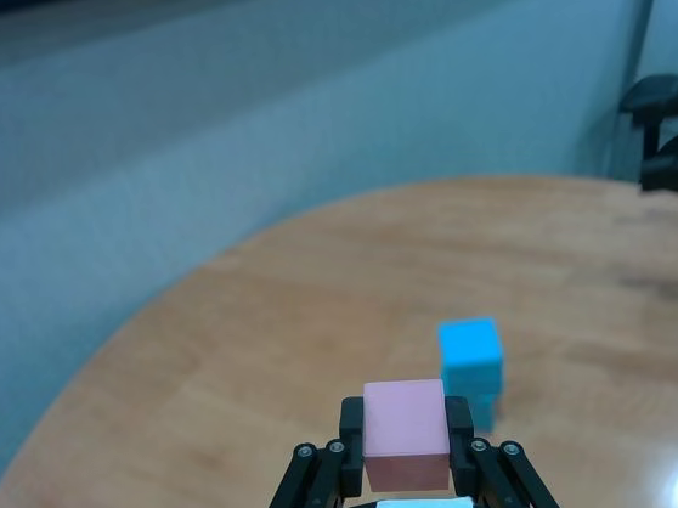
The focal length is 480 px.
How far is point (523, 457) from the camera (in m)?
0.14
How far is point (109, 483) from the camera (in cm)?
28.9
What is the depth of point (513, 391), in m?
0.29
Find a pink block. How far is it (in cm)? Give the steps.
Position in the image: (406, 423)
Edge pixels: (406, 381), (406, 490)
Size in the image = 490 - 381 = 109 px
True size ~ 3.9 cm
Distance from the camera = focal length * true size / size in the image = 480 * 3.9 / 109 = 17.2 cm
